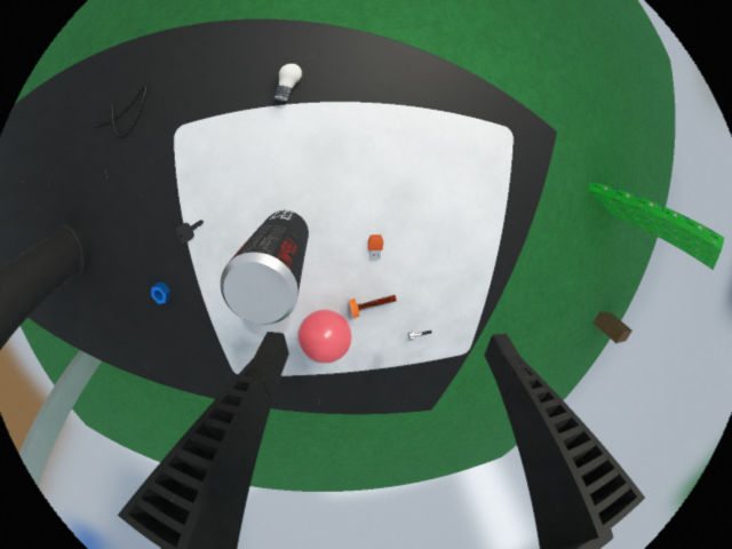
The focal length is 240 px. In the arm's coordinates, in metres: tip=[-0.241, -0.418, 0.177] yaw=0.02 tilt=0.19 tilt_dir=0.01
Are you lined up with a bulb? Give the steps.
Bulb: at (287, 80)
Spot straight below the gripper: (350, 233)
Error right in the image ≈ -0.063 m
Error up in the image ≈ 0.168 m
Image right, in the arm's axes = (cos(yaw), sin(yaw)) = (cos(0.02), sin(0.02)) = (1.000, 0.020)
Image up, in the arm's axes = (-sin(yaw), cos(yaw)) = (-0.020, 1.000)
Move = error right × image right + error up × image up = -0.063 × (1.000, 0.020) + 0.168 × (-0.020, 1.000) = (-0.066, 0.167) m
Target = tip + move = (-0.241, -0.418) + (-0.066, 0.167) = (-0.307, -0.251) m
Distance to move = √((-0.066)² + 0.167²) = 0.180 m
Lined up (within 0.02 m)? 0.180 ≥ 0.02, so no
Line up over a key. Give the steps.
Key: at (188, 231)
Spot straight below the gripper: (350, 233)
Error right in the image ≈ -0.196 m
Error up in the image ≈ 0.021 m
Image right, in the arm's axes = (cos(yaw), sin(yaw)) = (cos(0.02), sin(0.02)) = (1.000, 0.020)
Image up, in the arm's axes = (-sin(yaw), cos(yaw)) = (-0.020, 1.000)
Move = error right × image right + error up × image up = -0.196 × (1.000, 0.020) + 0.021 × (-0.020, 1.000) = (-0.196, 0.017) m
Target = tip + move = (-0.241, -0.418) + (-0.196, 0.017) = (-0.437, -0.401) m
Distance to move = √((-0.196)² + 0.017²) = 0.197 m
Lined up before the move (within 0.02 m)? 0.197 ≥ 0.02, so no
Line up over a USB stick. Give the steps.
USB stick: at (375, 246)
Spot straight below the gripper: (350, 233)
Error right in the image ≈ 0.028 m
Error up in the image ≈ -0.014 m
Image right, in the arm's axes = (cos(yaw), sin(yaw)) = (cos(0.02), sin(0.02)) = (1.000, 0.020)
Image up, in the arm's axes = (-sin(yaw), cos(yaw)) = (-0.020, 1.000)
Move = error right × image right + error up × image up = 0.028 × (1.000, 0.020) + (-0.014) × (-0.020, 1.000) = (0.028, -0.013) m
Target = tip + move = (-0.241, -0.418) + (0.028, -0.013) = (-0.213, -0.431) m
Distance to move = √(0.028² + (-0.013)²) = 0.031 m
Lined up before the move (within 0.02 m)? 0.031 ≥ 0.02, so no
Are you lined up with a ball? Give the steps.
Ball: at (325, 336)
Spot straight below the gripper: (350, 233)
Error right in the image ≈ -0.036 m
Error up in the image ≈ -0.096 m
Image right, in the arm's axes = (cos(yaw), sin(yaw)) = (cos(0.02), sin(0.02)) = (1.000, 0.020)
Image up, in the arm's axes = (-sin(yaw), cos(yaw)) = (-0.020, 1.000)
Move = error right × image right + error up × image up = -0.036 × (1.000, 0.020) + (-0.096) × (-0.020, 1.000) = (-0.034, -0.097) m
Target = tip + move = (-0.241, -0.418) + (-0.034, -0.097) = (-0.275, -0.515) m
Distance to move = √((-0.034)² + (-0.097)²) = 0.103 m
Lined up (within 0.02 m)? 0.103 ≥ 0.02, so no
